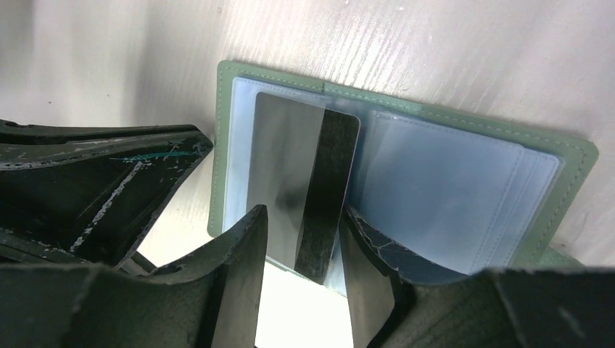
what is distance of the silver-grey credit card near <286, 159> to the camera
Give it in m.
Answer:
0.155 metres or so.
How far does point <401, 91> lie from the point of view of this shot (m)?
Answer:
0.130 metres from the camera.
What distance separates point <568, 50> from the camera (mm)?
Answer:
Close to 104 millimetres.
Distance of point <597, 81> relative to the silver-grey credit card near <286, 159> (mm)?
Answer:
Straight line: 120 millimetres.
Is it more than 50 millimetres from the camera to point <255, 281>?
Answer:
yep
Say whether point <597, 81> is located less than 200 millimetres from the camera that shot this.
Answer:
yep
